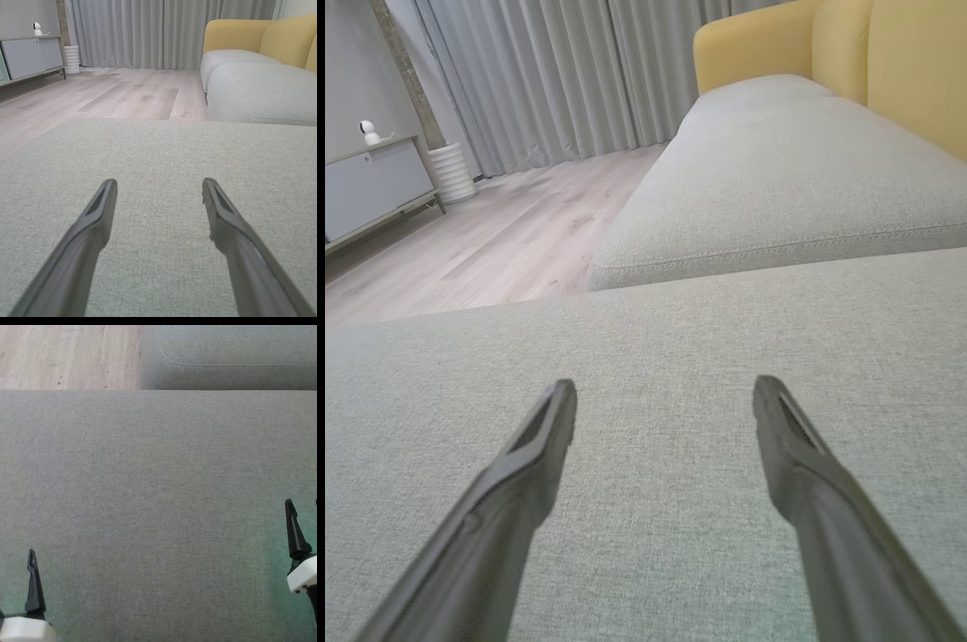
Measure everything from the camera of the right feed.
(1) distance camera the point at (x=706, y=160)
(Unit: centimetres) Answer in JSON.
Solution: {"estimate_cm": 84.3}
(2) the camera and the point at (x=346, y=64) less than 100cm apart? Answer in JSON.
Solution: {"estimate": false}
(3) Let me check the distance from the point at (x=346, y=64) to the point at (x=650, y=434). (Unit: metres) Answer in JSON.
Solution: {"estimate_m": 3.441}
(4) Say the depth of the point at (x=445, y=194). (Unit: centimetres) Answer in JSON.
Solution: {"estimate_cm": 307.8}
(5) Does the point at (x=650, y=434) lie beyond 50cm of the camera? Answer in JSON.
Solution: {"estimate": false}
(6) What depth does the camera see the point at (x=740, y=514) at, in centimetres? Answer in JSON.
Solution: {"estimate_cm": 17.1}
